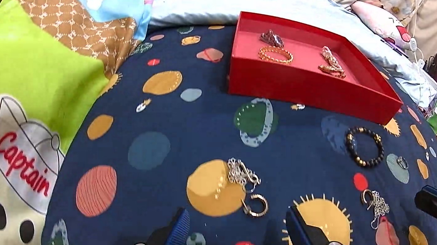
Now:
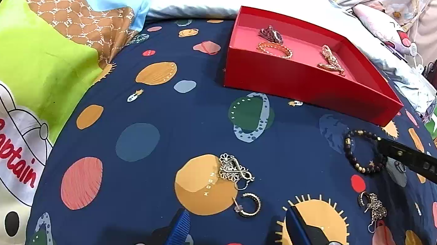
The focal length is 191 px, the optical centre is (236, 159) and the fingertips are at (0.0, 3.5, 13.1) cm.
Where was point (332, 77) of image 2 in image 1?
[332, 80]
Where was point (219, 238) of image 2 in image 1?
[229, 237]
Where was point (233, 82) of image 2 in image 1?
[237, 90]
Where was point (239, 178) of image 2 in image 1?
[247, 181]
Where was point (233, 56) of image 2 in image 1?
[236, 65]
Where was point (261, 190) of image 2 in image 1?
[267, 192]
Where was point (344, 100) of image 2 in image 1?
[345, 102]
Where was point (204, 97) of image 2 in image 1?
[210, 105]
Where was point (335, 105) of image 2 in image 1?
[337, 107]
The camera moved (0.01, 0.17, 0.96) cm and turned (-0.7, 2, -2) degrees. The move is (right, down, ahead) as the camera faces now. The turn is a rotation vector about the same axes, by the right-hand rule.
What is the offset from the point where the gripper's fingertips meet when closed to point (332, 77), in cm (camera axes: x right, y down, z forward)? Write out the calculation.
In image 1: (332, 80)
Lens distortion: too large to triangulate
Depth by eye ≈ 17.0 cm
Right of the camera ≈ 10.1 cm
Down from the camera ≈ -8.7 cm
From the fingertips = (right, down, depth) - fingertips = (10.1, -8.7, 17.0) - (0.0, 3.5, 13.1) = (10.1, -12.2, 3.9) cm
Between the fingers? no
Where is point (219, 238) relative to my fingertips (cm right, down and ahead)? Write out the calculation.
In image 1: (229, 237)
Lens distortion: small
With the camera's turn undone = (229, 237) rotated by (0.7, -2, 2) degrees = (220, 234)
Disparity in y = 234 - 238 = -4 px, too small to triangulate
Depth by eye ≈ 11.8 cm
Right of the camera ≈ -1.1 cm
Down from the camera ≈ 5.2 cm
From the fingertips = (right, down, depth) - fingertips = (-1.1, 5.2, 11.8) - (0.0, 3.5, 13.1) = (-1.1, 1.7, -1.3) cm
Between the fingers? maybe
